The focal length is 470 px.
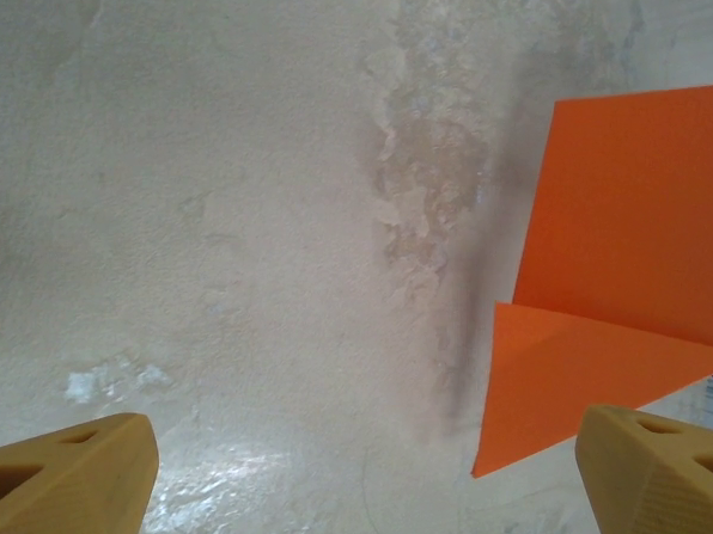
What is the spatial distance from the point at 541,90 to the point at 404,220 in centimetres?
13.7

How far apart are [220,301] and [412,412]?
0.392 feet

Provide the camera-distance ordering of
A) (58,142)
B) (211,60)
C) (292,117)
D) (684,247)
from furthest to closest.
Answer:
(684,247), (292,117), (211,60), (58,142)

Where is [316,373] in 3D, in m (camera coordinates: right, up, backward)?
(-0.016, -0.043, -0.192)

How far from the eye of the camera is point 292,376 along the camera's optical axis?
0.18m

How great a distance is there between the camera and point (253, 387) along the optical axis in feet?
0.57

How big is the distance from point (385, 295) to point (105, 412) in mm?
118

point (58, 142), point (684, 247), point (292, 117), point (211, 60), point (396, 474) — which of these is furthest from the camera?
point (396, 474)

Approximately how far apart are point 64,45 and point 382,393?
0.580 feet

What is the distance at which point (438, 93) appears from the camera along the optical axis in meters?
0.22

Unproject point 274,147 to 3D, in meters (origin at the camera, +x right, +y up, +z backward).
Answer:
(-0.030, 0.043, -0.168)

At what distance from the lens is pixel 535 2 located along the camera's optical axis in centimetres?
26.2

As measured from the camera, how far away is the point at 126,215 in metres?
0.14

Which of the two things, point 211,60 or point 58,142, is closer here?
point 58,142

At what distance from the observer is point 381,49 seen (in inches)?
7.62

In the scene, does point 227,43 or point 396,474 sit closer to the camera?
point 227,43

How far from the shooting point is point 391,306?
216 mm

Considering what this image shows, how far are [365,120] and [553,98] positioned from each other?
15.6 centimetres

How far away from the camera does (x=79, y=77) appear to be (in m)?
0.13

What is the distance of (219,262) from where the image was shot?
16.0 centimetres

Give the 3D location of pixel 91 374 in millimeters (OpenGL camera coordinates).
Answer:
(-78, -32, -138)

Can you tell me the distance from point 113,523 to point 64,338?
0.07 m

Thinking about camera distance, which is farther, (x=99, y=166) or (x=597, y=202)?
(x=597, y=202)
